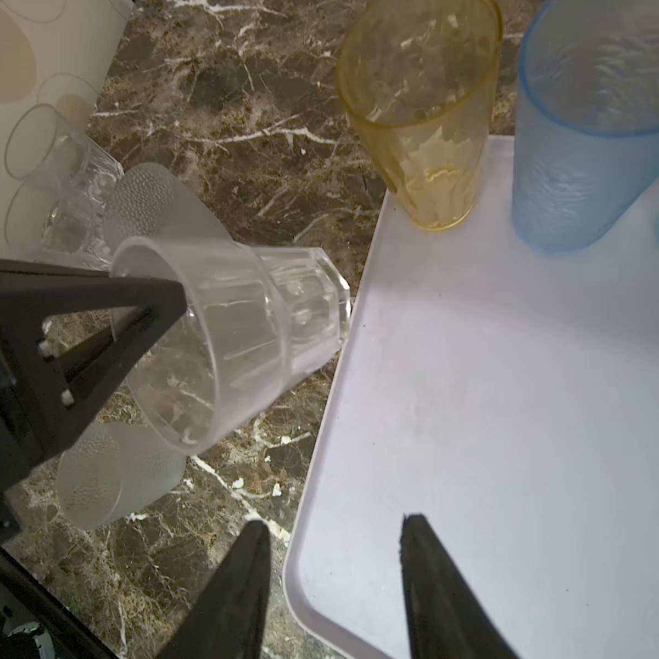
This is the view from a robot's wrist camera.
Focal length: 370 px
**Question:** How far ahead of the fingertips is the tray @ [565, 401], measured along the gripper's pointing direction? I need it in metres. A rough figure will do.
**Answer:** Around 0.14 m.

**Question:** Give me the side offset to the tray, measured from the fingertips. I need it in metres. A rough figure will do.
**Answer:** 0.16 m to the right.

